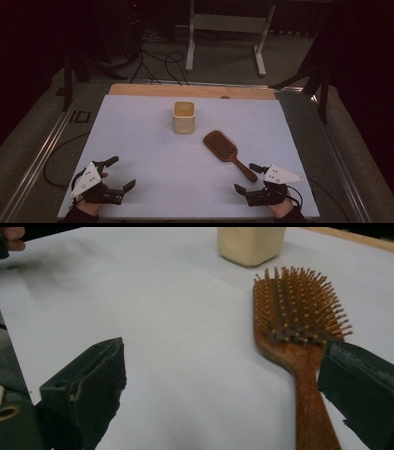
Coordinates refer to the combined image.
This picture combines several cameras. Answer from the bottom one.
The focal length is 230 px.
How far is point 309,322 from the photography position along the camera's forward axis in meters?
0.21

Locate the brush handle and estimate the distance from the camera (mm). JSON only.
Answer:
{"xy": [311, 421], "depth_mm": 155}

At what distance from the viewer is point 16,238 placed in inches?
13.47

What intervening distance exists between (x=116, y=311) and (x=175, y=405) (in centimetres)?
15.3

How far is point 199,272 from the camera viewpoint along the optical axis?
339 mm

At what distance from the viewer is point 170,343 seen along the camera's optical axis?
0.24 m

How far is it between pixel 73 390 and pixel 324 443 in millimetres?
151

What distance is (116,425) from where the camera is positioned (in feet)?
0.58

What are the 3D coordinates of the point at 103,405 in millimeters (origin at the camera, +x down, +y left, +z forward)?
(22, 30, 74)

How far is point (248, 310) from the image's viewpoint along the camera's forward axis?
10.62 inches

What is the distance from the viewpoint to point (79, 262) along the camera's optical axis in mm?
389

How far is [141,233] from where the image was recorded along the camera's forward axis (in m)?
0.47

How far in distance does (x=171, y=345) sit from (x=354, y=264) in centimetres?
30.0

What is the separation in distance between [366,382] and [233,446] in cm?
11.6

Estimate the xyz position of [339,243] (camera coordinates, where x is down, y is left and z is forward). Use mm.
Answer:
(-163, -245, 386)

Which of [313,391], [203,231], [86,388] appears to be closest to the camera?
[86,388]

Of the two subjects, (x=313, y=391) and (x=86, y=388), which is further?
(x=313, y=391)
